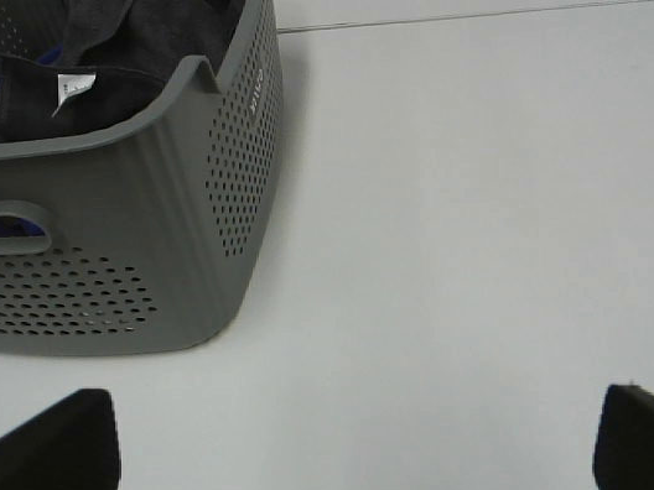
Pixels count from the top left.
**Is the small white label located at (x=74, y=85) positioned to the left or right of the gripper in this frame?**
Going by the photo, left.

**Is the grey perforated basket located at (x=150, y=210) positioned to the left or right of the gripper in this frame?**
Going by the photo, left.

